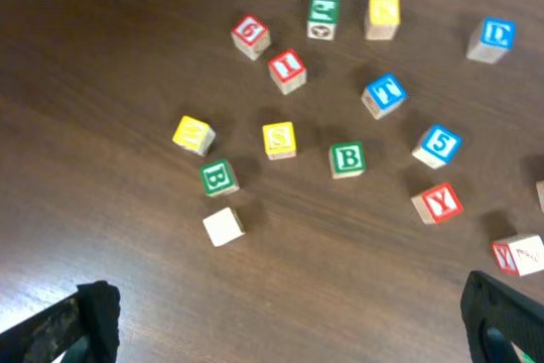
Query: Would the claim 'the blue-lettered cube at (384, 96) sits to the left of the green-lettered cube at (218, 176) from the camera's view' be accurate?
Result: No
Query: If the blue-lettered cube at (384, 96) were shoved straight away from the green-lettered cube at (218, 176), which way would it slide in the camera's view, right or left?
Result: Right
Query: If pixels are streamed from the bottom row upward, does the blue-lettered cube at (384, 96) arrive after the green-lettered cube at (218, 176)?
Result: Yes
